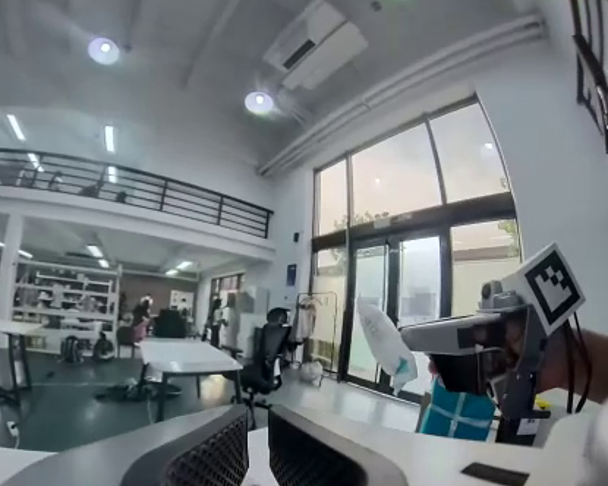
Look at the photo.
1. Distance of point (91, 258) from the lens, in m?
4.490 m.
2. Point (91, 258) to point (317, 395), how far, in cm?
672.7 cm.
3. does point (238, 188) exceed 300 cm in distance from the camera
Yes.
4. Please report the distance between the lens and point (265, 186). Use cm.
553.7 cm.
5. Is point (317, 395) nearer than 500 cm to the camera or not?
Yes.
